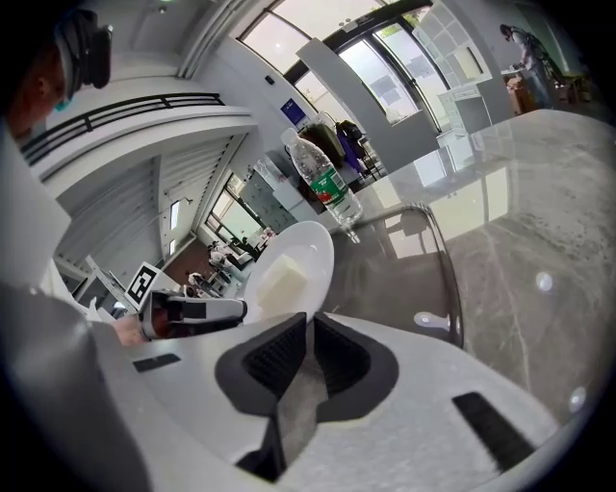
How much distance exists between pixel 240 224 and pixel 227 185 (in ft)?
4.281

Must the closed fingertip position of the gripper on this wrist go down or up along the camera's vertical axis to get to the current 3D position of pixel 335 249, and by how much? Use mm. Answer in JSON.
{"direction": "up", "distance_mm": 36}

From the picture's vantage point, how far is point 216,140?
234.3 centimetres

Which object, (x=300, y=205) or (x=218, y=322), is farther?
(x=300, y=205)

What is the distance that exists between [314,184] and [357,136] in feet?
8.279

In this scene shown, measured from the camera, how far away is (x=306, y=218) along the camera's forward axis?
308.1 cm

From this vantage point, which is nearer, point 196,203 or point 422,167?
point 422,167

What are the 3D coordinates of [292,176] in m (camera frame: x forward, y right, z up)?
(2.732, -0.349, 1.289)

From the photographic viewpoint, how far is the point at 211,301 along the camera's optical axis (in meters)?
0.152

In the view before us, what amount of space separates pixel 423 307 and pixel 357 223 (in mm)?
208

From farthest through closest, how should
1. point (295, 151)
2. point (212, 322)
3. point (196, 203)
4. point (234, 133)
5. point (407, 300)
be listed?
point (196, 203)
point (234, 133)
point (295, 151)
point (212, 322)
point (407, 300)

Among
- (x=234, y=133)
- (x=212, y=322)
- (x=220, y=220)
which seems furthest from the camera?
(x=220, y=220)

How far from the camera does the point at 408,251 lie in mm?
160

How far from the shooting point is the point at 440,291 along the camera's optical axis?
0.102m

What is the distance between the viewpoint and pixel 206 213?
445.7 cm

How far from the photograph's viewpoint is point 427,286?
0.114m

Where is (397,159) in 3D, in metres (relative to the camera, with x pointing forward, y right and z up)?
(1.243, 0.898, 0.833)

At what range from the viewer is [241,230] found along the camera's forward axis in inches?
184.20

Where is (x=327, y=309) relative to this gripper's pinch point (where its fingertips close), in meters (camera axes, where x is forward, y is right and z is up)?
(0.075, 0.031, -0.040)

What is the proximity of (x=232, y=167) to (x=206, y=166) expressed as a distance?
66.2 centimetres

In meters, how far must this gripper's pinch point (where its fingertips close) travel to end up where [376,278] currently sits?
0.109

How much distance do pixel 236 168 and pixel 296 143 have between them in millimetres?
3917

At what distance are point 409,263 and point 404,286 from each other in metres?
0.031

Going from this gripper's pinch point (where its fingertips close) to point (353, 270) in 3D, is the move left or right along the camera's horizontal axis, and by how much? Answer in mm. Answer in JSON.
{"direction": "right", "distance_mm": 71}

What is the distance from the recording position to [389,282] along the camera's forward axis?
0.150m

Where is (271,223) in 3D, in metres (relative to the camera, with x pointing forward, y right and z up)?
(3.535, -0.944, 0.437)

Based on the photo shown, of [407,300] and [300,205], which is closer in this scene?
[407,300]
